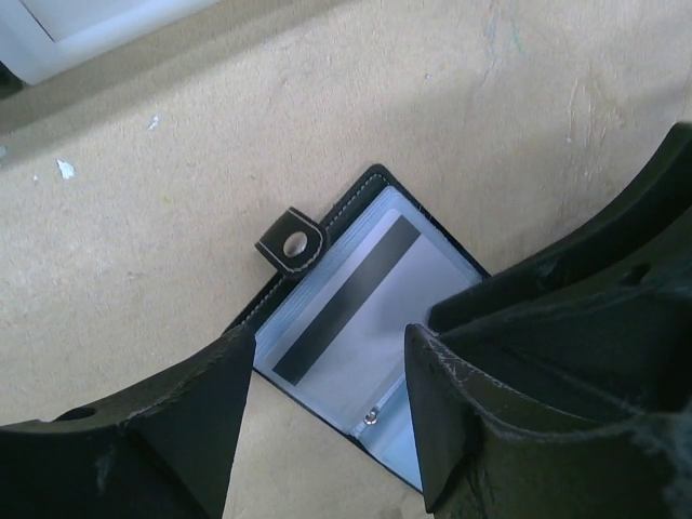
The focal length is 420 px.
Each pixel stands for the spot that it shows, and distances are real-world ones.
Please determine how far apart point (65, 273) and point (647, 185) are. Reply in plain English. Point (65, 273) and point (647, 185) are 0.217 m apart.
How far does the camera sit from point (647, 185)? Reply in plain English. Point (647, 185) sits 0.143 m from the camera.
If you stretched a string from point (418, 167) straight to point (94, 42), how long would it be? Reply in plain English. As the crow flies, point (418, 167) to point (94, 42) is 0.129 m.
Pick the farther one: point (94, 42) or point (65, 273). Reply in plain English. Of point (94, 42) and point (65, 273), the more remote from the camera is point (65, 273).
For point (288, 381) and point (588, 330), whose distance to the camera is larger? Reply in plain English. Of the pair point (288, 381) and point (588, 330), the one farther out is point (288, 381).
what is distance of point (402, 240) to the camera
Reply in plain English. In camera coordinates, point (402, 240) has a depth of 0.182 m.
